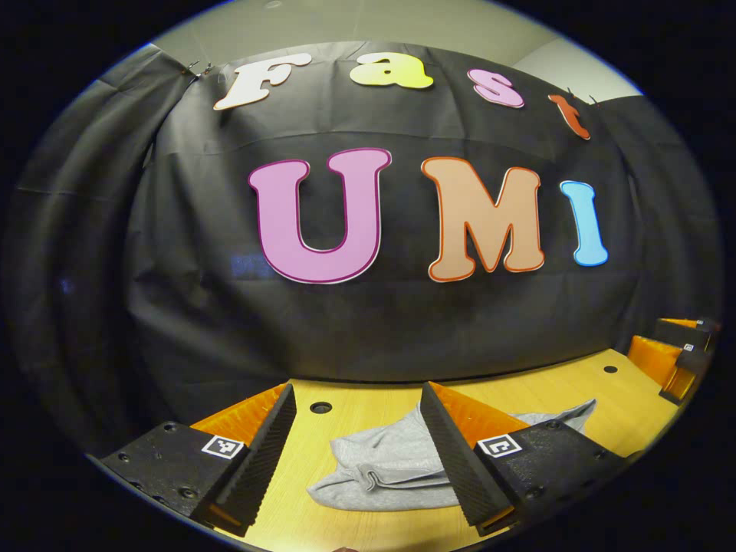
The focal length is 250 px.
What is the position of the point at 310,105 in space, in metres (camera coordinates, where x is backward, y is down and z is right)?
(-0.471, -0.497, -0.140)

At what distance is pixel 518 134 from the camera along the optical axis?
47.2 cm

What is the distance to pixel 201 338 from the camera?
49.7cm

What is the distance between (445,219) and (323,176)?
0.911ft

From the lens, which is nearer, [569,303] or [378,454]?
[378,454]

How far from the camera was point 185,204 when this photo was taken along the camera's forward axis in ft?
1.52

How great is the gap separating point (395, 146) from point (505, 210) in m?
0.30

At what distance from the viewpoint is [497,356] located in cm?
54.0

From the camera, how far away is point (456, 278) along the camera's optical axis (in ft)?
1.64

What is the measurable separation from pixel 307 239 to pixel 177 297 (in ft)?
1.22

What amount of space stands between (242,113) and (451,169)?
0.57 metres

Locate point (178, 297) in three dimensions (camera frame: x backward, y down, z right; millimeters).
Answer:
(-472, 57, -467)

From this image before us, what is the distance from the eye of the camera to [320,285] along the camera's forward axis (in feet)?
1.65

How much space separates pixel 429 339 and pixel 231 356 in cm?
49.5

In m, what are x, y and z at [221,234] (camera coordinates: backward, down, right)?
(-0.486, -0.111, -0.334)

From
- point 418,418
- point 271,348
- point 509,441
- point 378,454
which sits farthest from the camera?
point 271,348

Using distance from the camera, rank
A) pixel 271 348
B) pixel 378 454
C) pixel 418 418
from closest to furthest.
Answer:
1. pixel 378 454
2. pixel 418 418
3. pixel 271 348

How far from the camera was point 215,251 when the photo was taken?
19.30 inches

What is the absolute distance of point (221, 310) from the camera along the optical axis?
514mm

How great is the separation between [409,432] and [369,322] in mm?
277

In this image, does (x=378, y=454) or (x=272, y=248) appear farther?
(x=272, y=248)

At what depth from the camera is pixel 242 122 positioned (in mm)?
460

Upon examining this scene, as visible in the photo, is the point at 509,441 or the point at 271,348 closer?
the point at 509,441
